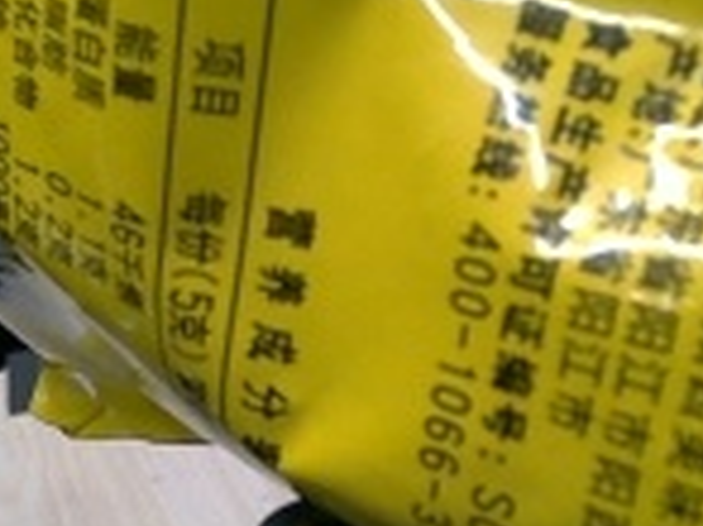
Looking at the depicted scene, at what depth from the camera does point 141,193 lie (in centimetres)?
7.0

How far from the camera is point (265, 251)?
6.7 cm

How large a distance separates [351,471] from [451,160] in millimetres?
21

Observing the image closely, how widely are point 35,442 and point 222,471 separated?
0.07m

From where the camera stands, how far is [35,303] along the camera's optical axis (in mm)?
84

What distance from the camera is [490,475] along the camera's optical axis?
6.2 centimetres

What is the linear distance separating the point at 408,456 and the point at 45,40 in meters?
0.04

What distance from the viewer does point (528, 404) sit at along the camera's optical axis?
0.198 feet

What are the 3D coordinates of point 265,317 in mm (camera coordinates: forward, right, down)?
(68, -6, 4)

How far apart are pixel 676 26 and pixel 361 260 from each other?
0.076ft

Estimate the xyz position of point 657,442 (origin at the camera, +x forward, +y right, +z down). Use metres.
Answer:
(0.058, 0.017, 0.010)

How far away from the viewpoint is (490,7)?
0.204 feet

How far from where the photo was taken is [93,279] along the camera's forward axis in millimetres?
73

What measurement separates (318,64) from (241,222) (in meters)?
0.01

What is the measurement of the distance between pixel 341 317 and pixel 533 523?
1.7 cm

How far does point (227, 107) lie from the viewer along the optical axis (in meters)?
0.07

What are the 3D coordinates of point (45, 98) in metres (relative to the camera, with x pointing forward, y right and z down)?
(0.071, -0.021, -0.011)

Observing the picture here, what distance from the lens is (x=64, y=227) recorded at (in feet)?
0.24
